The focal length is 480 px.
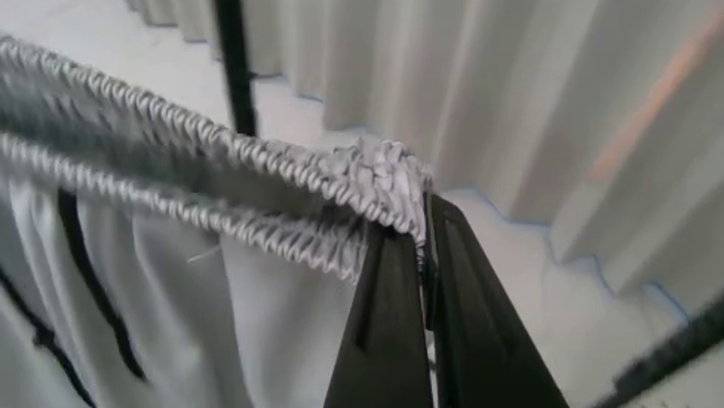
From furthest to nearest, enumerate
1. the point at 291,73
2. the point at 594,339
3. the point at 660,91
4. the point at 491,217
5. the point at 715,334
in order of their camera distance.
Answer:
1. the point at 291,73
2. the point at 491,217
3. the point at 594,339
4. the point at 660,91
5. the point at 715,334

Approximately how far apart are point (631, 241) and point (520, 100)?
440 mm

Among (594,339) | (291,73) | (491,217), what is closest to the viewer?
(594,339)

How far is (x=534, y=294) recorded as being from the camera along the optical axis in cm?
123.1

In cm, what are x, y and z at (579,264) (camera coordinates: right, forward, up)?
(60.2, 129.7, -16.7)

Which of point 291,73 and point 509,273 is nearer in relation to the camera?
point 509,273

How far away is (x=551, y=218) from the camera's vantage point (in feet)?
4.312

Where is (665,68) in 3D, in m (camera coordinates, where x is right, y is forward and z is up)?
(0.579, 0.895, 0.258)

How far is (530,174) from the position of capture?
123.0cm

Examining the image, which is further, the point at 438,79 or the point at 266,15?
the point at 266,15

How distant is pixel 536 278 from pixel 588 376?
0.913 feet

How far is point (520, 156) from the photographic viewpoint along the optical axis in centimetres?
123.2

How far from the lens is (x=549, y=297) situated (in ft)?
4.030

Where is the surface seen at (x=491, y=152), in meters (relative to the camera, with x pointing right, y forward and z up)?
(0.360, 1.318, 0.144)

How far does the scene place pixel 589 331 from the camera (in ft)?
3.841

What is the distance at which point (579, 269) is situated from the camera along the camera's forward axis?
4.231ft

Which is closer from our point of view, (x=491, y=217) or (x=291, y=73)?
(x=491, y=217)

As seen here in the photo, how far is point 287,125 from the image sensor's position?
1.590 meters

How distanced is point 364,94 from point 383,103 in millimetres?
72

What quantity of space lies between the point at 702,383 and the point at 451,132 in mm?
873

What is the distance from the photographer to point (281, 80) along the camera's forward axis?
1729 millimetres

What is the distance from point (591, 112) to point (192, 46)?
143.1cm

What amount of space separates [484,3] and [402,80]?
0.348 meters
